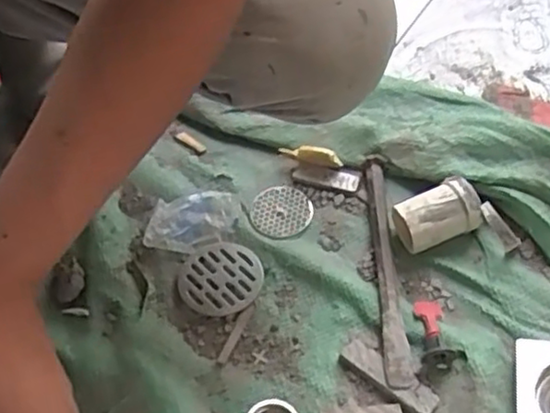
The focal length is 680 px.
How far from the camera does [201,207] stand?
2.347ft

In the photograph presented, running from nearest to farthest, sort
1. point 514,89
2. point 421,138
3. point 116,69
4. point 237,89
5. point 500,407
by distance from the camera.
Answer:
point 116,69
point 237,89
point 500,407
point 421,138
point 514,89

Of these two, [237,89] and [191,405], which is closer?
[237,89]

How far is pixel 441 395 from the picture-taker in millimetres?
580

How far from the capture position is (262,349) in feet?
2.040

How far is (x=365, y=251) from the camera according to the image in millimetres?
673

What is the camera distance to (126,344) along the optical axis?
2.046 feet

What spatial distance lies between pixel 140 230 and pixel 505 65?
0.467 meters

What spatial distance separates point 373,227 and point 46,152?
36.4 cm

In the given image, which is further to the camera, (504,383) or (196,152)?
(196,152)

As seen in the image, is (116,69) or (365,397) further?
(365,397)

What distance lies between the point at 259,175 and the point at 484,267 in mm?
253

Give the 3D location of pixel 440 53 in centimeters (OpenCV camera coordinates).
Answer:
(20.6, -19.0, 83.9)

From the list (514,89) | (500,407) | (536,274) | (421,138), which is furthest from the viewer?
(514,89)

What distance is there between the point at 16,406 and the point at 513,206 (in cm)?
47.2

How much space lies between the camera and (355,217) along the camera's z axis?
0.693 m

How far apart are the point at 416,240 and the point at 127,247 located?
0.938ft

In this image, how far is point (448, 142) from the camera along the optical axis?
27.33 inches

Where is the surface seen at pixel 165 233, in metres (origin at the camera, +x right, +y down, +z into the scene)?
(-0.111, 0.028, 0.699)

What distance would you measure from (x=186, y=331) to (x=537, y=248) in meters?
0.342

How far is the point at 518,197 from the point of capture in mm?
651

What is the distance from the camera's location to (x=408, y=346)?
59.8cm

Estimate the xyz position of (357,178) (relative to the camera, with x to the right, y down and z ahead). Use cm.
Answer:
(8.6, -2.9, 71.0)
